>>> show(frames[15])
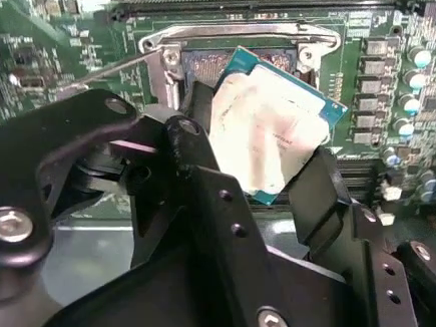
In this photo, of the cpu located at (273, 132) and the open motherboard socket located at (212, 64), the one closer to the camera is the cpu.
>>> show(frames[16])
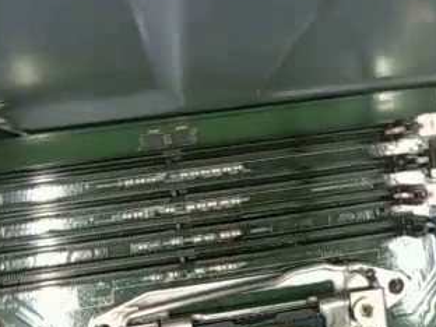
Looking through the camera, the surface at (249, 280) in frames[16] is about 6.8 inches away.
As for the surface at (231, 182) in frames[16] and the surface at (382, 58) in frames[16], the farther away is the surface at (231, 182) in frames[16].
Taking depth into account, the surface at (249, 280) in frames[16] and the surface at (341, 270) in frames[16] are 1.2 inches apart.
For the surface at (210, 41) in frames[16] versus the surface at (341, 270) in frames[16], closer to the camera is the surface at (210, 41) in frames[16].
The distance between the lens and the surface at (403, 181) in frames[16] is 6.8 inches.
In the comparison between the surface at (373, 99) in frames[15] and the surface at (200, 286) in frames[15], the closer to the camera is the surface at (200, 286) in frames[15].
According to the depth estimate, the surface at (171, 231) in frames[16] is 6.8 inches from the camera.
